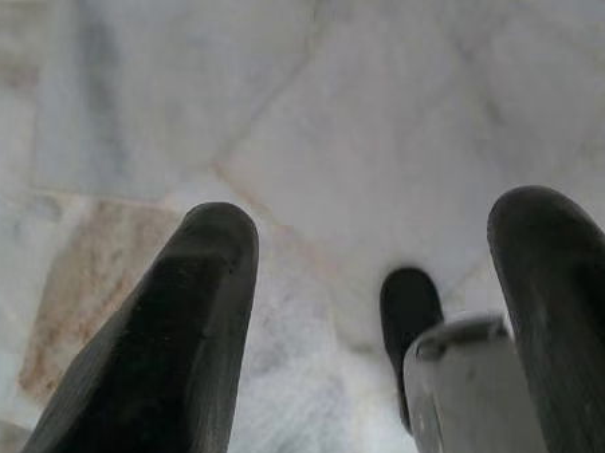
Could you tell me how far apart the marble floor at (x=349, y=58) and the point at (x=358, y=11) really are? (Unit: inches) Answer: 2.3 inches.
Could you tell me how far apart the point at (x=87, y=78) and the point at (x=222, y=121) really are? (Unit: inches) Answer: 7.1 inches.
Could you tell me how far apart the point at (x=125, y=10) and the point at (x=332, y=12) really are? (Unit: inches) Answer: 10.2 inches.
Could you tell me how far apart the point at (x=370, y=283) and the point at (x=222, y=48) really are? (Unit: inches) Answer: 13.2 inches.
